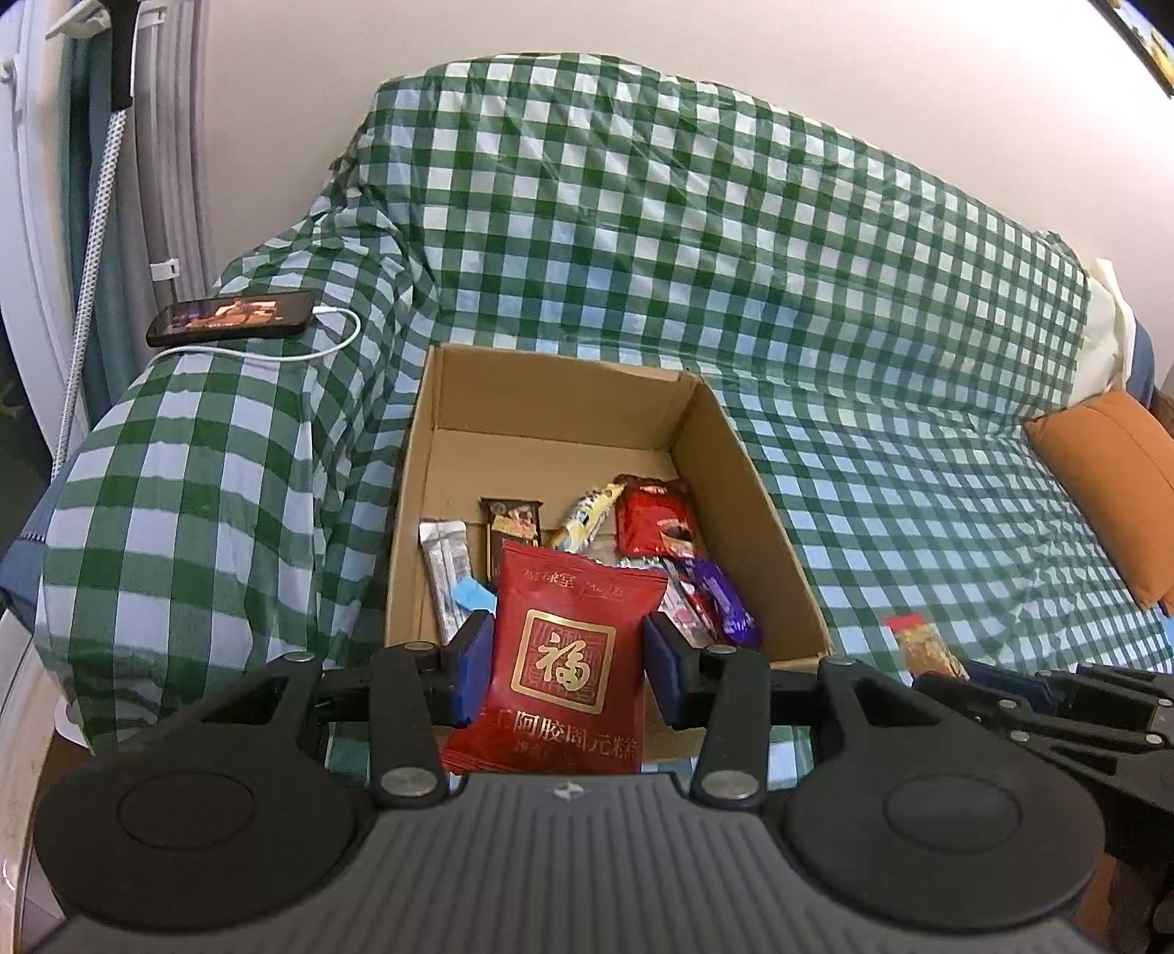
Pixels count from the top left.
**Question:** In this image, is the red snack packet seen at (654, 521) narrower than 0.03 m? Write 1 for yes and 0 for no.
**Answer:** 0

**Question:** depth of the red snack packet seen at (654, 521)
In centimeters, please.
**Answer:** 51.4

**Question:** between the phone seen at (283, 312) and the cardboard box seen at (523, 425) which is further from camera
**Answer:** cardboard box

